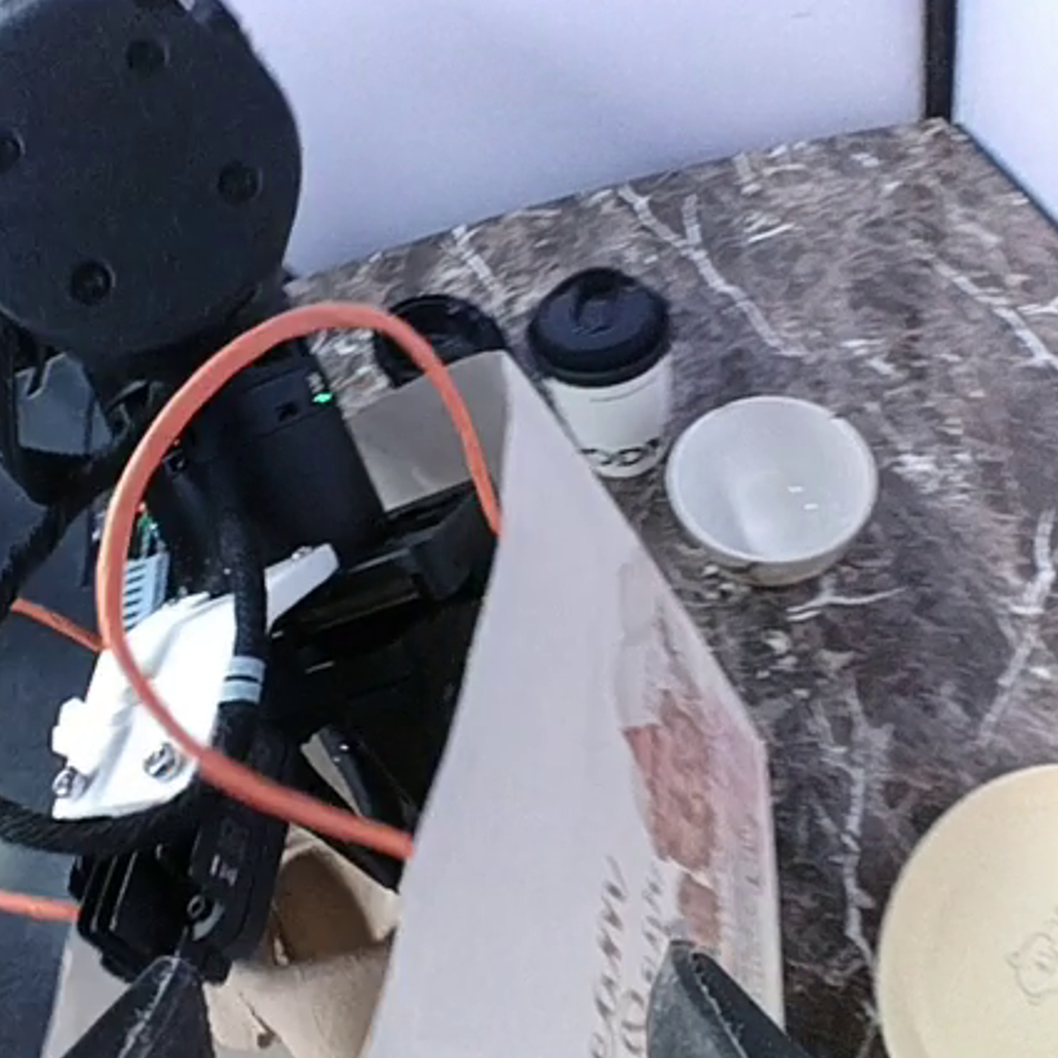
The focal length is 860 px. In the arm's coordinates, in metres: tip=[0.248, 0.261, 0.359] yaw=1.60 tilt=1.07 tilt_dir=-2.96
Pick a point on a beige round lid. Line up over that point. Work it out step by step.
Beige round lid: at (1056, 961)
Going straight down, the gripper lands at: (625, 1055)
Gap right in the image ≈ 0.225 m
Gap up in the image ≈ 0.005 m
Image right, in the arm's axes = (cos(yaw), sin(yaw)) = (cos(1.60), sin(1.60)) = (-0.029, 1.000)
Image up, in the arm's axes = (-sin(yaw), cos(yaw)) = (-1.000, -0.029)
Move = gap right × image right + gap up × image up = 0.225 × (-0.029, 1.000) + 0.005 × (-1.000, -0.029) = (-0.012, 0.225) m
New position = tip + move = (0.248, 0.261) + (-0.012, 0.225) = (0.236, 0.486) m
Length of the move = √((-0.012)² + 0.225²) = 0.225 m
Lined up to begin with (within 0.02 m)? 0.225 ≥ 0.02, so no
